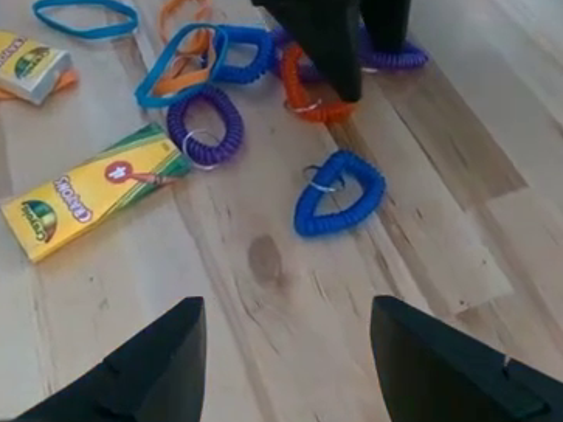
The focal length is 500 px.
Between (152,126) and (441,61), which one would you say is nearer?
(152,126)

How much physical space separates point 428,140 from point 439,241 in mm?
67

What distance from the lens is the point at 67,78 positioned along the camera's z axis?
31.2 cm

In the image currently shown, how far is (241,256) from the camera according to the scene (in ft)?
0.84

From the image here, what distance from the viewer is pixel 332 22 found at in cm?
25.9

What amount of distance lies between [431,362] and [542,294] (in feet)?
0.67

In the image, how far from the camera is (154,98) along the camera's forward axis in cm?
30.1

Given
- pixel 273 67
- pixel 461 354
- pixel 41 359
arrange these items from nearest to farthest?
pixel 461 354, pixel 41 359, pixel 273 67

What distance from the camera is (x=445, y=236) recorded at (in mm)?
268

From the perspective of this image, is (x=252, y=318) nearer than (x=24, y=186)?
Yes

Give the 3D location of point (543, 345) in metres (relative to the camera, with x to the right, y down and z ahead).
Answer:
(0.123, 0.063, 0.240)

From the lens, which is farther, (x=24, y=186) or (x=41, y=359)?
(x=24, y=186)

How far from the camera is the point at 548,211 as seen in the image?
0.28m

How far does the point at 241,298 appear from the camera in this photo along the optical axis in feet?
0.81

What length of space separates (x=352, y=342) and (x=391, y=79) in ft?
0.57

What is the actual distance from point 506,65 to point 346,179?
0.14m

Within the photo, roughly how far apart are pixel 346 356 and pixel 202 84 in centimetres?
17.6

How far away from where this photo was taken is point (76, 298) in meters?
0.24

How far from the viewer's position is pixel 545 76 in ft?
1.08

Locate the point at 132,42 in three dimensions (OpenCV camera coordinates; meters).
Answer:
(-0.101, -0.114, 0.336)

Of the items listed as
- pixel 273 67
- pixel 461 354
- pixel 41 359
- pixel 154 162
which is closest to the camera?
pixel 461 354

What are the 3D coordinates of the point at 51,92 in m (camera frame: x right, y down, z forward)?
(-0.146, -0.075, 0.311)

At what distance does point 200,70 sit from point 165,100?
28mm
